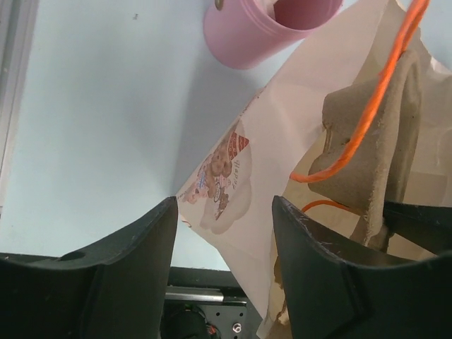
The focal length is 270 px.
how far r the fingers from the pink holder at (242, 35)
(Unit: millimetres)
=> About 215 mm
